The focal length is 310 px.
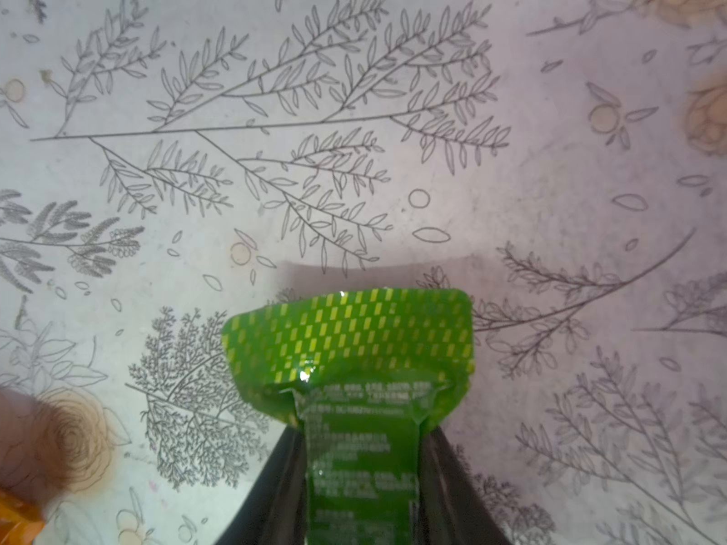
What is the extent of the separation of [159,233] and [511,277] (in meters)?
0.121

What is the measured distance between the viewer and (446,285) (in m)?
0.097

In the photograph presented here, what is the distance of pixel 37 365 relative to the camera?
119 mm

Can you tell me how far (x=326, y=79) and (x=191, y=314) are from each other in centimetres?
8.9

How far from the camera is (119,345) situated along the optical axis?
0.374 ft

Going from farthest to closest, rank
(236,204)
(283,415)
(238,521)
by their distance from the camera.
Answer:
(236,204), (283,415), (238,521)

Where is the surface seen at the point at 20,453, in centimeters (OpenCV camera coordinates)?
(-13.8, 6.8, 12.2)

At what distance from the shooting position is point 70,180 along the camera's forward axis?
0.113 metres

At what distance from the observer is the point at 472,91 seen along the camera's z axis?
0.305 feet

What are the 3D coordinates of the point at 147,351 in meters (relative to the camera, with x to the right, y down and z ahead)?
(-0.080, 0.027, 0.113)

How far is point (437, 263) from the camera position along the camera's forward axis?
97 millimetres

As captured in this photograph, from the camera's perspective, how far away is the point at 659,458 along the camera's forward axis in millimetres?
93

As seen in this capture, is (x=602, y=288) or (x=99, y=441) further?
(x=99, y=441)

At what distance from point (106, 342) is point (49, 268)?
0.036 m

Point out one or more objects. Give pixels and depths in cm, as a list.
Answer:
- green cookie (349,340): 8.1 cm

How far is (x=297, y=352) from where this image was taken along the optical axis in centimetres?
8.3

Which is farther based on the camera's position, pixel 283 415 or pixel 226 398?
pixel 226 398

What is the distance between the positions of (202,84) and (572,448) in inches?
6.42
